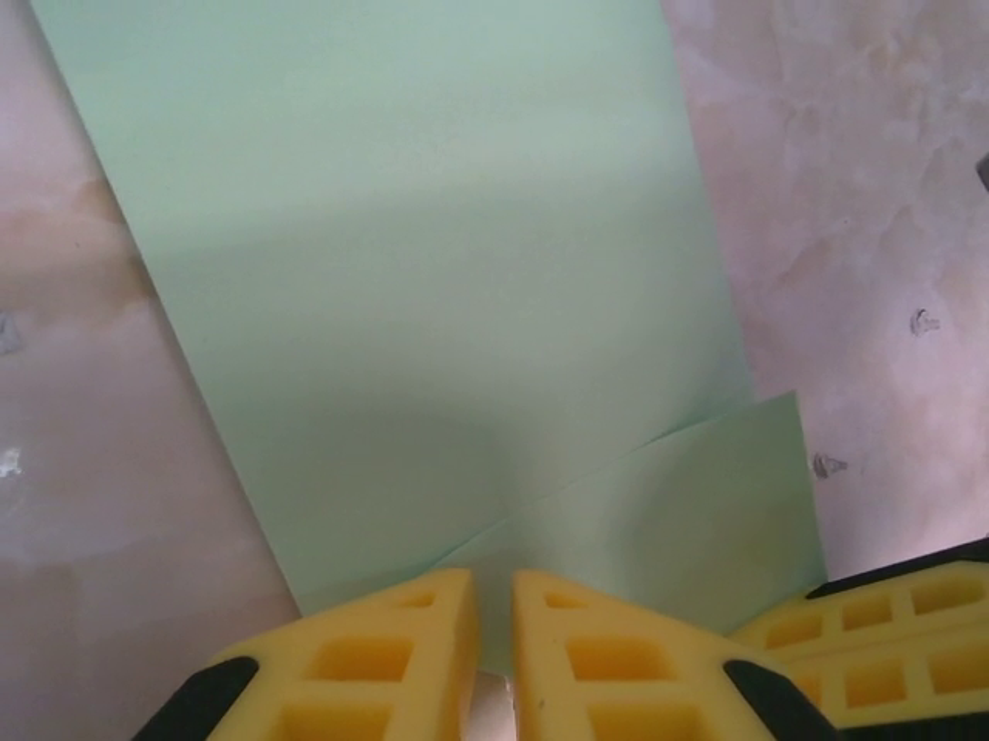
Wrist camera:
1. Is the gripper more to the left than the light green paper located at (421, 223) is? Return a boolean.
false
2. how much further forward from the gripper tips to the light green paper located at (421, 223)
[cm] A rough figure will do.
2 cm
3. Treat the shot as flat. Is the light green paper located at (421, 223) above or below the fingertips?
above
